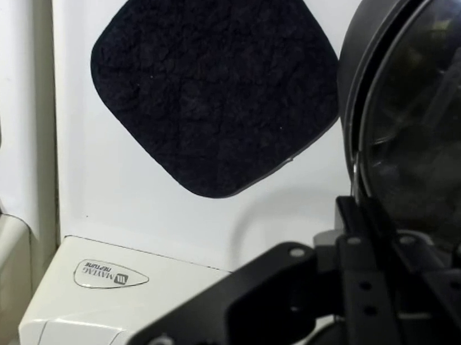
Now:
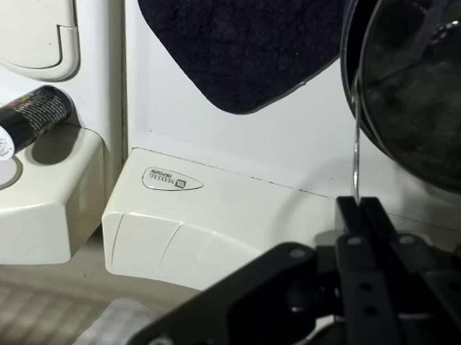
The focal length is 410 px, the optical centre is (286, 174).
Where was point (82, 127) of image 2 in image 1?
[3, 213]
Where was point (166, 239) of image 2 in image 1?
out of view
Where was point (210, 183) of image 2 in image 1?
[157, 276]
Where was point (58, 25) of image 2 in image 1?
out of view
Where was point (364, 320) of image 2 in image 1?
on the gripper
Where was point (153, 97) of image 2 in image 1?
[90, 178]
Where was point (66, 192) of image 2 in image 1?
out of view
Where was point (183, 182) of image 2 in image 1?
[124, 276]
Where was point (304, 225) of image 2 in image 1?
hidden
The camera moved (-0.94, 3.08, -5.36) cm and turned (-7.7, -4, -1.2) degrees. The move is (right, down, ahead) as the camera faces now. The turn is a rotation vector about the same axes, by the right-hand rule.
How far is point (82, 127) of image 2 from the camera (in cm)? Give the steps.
In image 1: (3, 213)
Lens distortion: small
Corrected for the turn = (3, 213) rotated by (7.7, 4, 1.2) degrees = (44, 152)
Shift in x = 44 - 82 = -38 px
Pixels from centre = 44 - 286 = -242 px
Depth = (focal length * move right - pixels from centre * move ahead) / shift = (410 * (-0.94) - (-242) * (-5.36)) / (-38) = (-385.4 - 1297.12) / (-38) = -1682.52 / (-38) = 44.3 cm
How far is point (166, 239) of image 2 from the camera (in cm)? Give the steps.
In image 1: out of view, so can't triangulate
Estimated depth: about 43.8 cm
